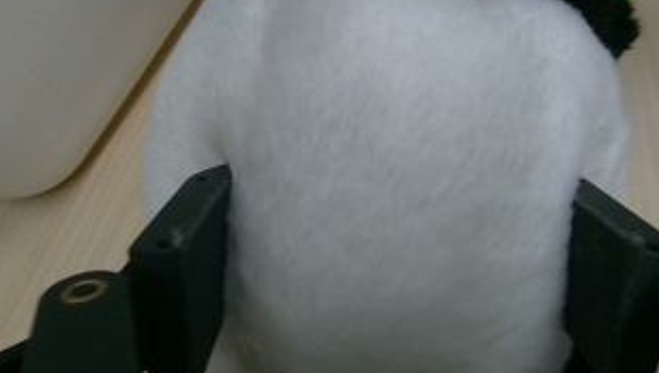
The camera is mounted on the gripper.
From the viewpoint of this photo, pixel (35,110) is 18.5 centimeters away.
Pixel (290,133) and pixel (262,187) are 1.1 centimeters apart.
Pixel (320,39) appears at a camera distance of 8.9 centimeters.
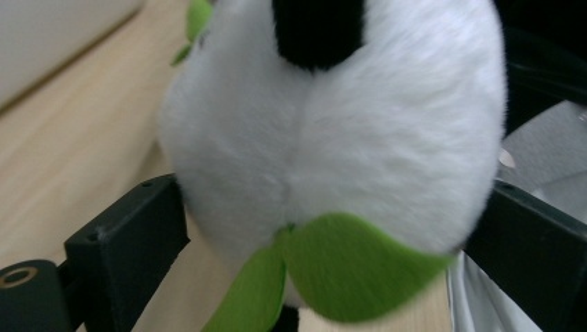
From the viewpoint of this photo, pixel (418,72) is 6.0 centimeters away.
Pixel (338,287) and pixel (479,114) are 4.8 centimeters apart.
Pixel (479,114) appears at a camera distance of 6.5 centimeters.
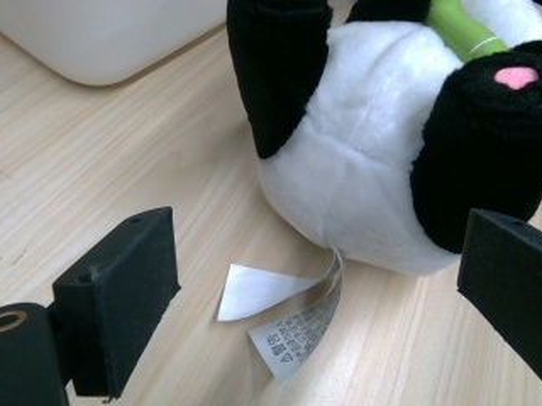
From the viewpoint of this photo, pixel (68,298) is 6.6 centimeters away.
Pixel (180,122) and pixel (92,361) are 19.9 centimeters apart.
Pixel (180,122) appears at a camera distance of 24.7 centimeters.
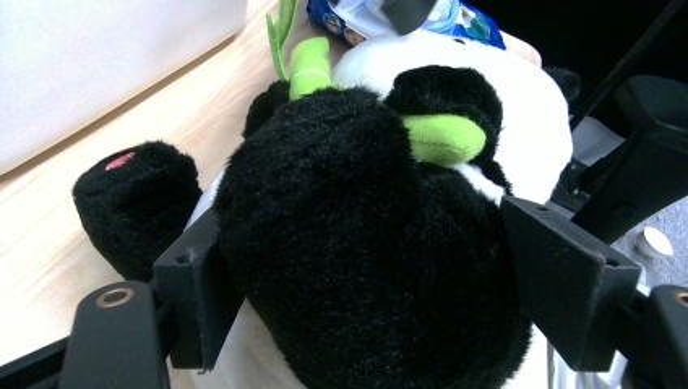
From the viewpoint of this photo, pixel (85,265) is 17.2 centimeters away.
Pixel (85,265) and pixel (662,88) are 50.6 centimeters apart.
Pixel (662,88) appears at a camera distance of 35.4 centimeters.
